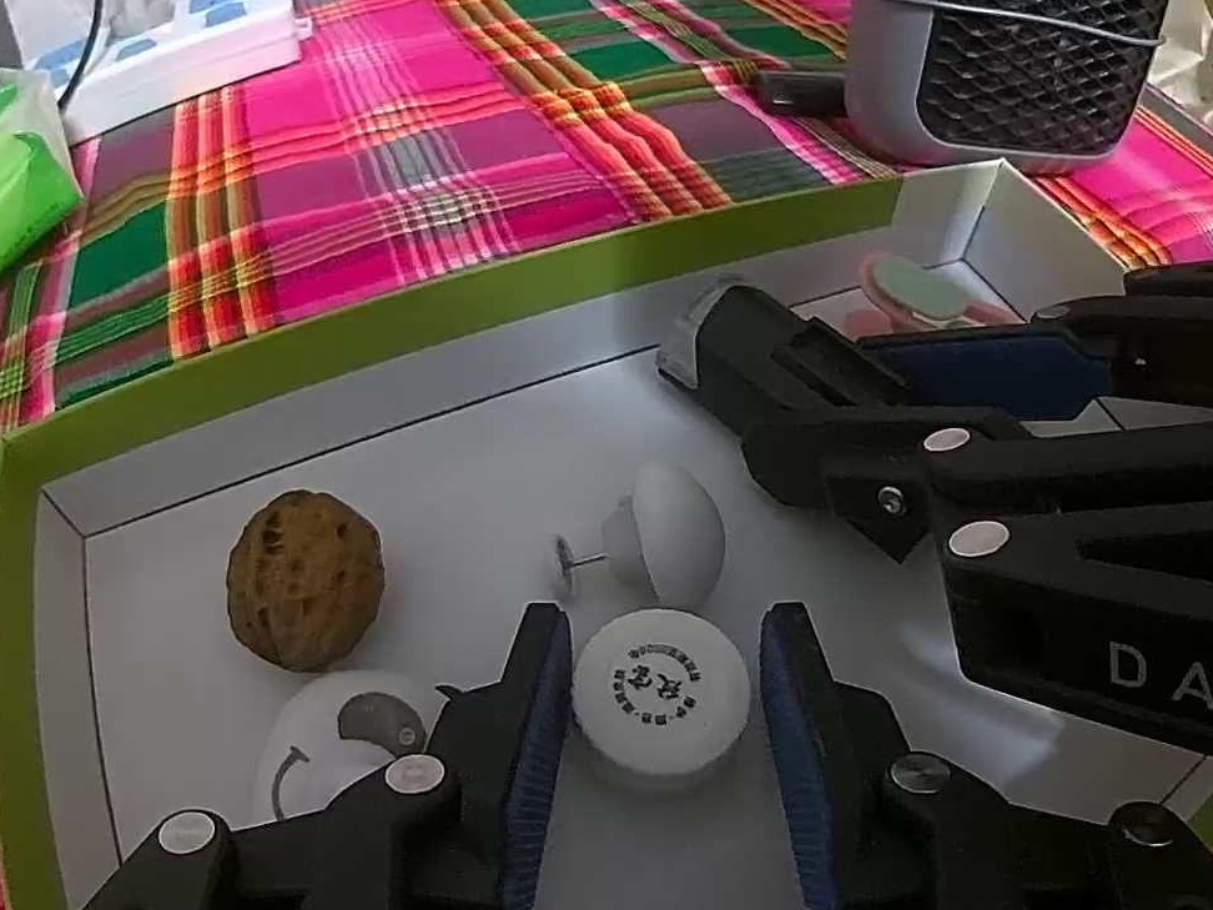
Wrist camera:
**Pulling a string tight with the white cap near 660,684 as the anchor and the walnut near 306,577 as the far end, which way does it stretch in the image, left or right?**
Left.

**Counting items across the picture from one side, which side, right or left, should you count from for the white cap near 660,684 to be counted before the walnut near 306,577?**
Right.

